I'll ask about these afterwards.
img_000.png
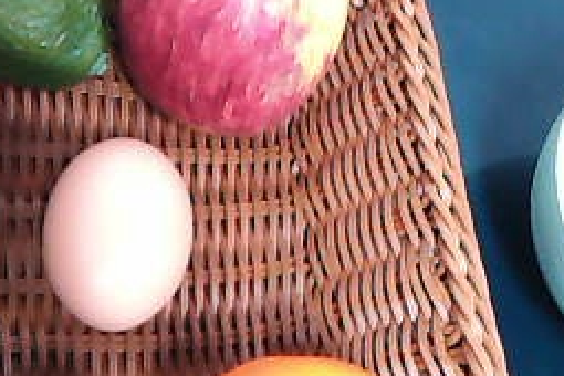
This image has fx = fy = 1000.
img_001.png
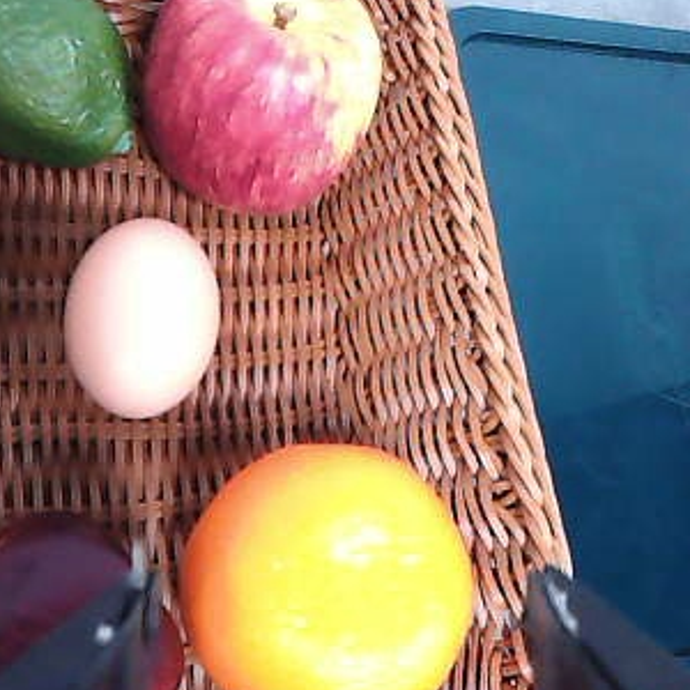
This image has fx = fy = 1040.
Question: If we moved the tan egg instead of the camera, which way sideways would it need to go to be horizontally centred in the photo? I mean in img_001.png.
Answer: Right.

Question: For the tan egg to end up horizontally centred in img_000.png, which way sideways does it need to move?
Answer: Right.

